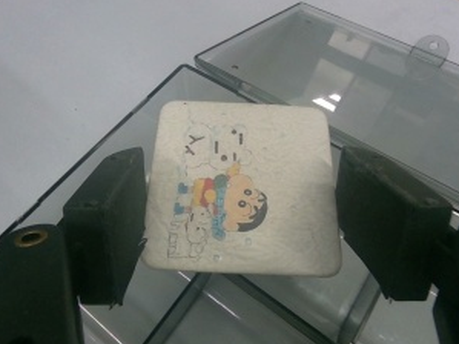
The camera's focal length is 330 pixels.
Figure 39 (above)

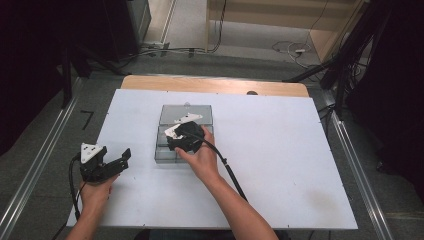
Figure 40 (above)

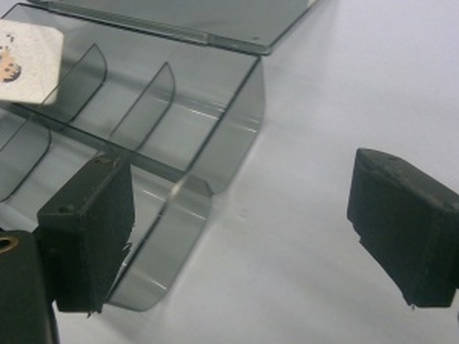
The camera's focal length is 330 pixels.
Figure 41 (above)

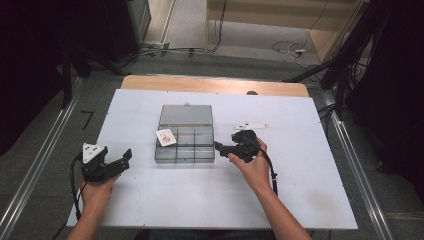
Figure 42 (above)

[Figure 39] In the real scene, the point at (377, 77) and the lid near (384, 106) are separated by twenty-three millimetres, point to point.
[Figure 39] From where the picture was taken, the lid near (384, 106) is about one hundred ninety-eight millimetres away.
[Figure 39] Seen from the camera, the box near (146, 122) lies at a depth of one hundred ninety-four millimetres.
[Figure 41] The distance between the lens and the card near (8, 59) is one hundred ninety-seven millimetres.
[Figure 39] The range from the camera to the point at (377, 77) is two hundred nine millimetres.
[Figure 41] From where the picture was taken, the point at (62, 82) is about one hundred ninety-seven millimetres away.
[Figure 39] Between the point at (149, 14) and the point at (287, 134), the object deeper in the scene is the point at (149, 14).
